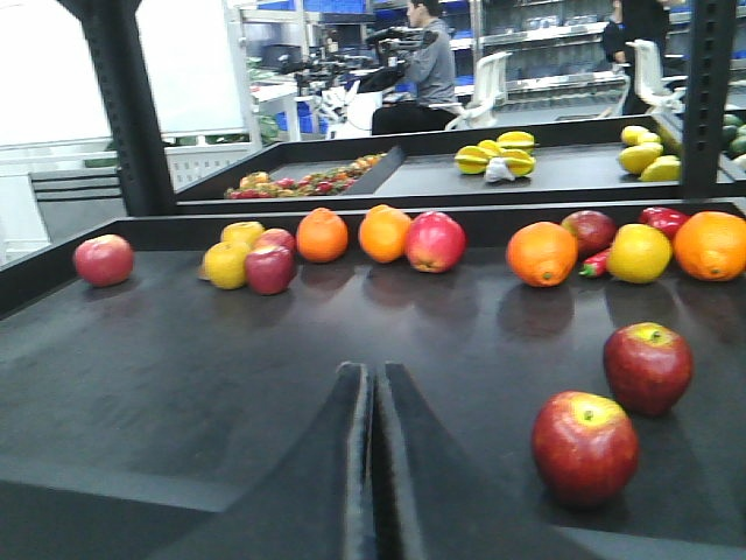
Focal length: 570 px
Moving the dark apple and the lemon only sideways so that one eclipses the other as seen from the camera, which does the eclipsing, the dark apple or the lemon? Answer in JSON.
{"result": "the dark apple"}
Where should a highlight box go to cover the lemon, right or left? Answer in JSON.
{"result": "right"}
